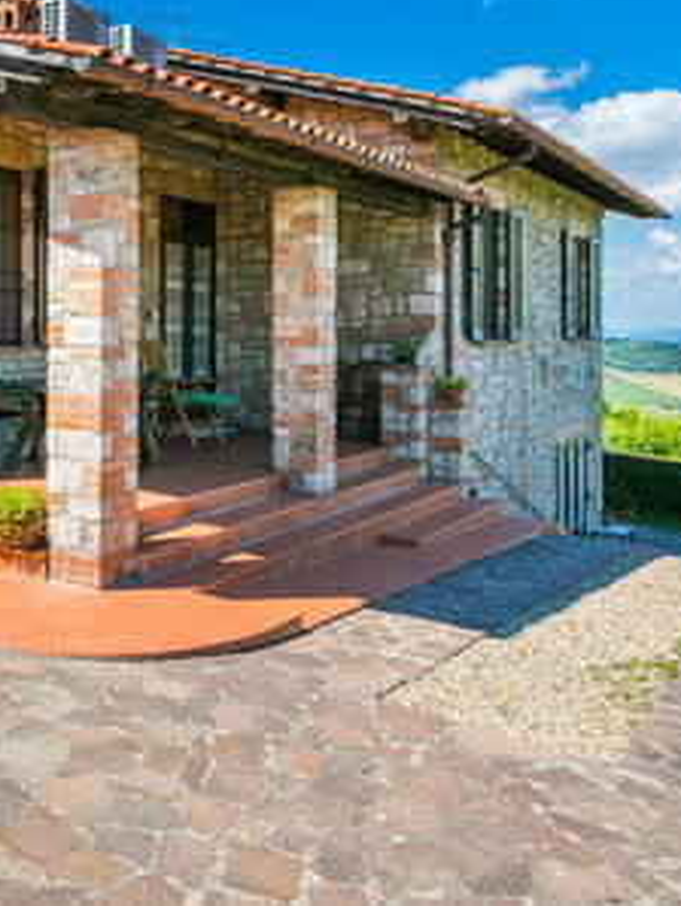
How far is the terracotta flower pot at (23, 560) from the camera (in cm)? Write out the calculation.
Endpoints: (0, 551), (49, 556)
True size ≈ 34.1 cm
Size in pixels = √((49 - 0)² + (556 - 551)²) = 49 px
Focal length ≈ 910 px
Distance from the camera = focal length × true size / size in pixels = 910 × 34.1 / 49 = 633.3 cm
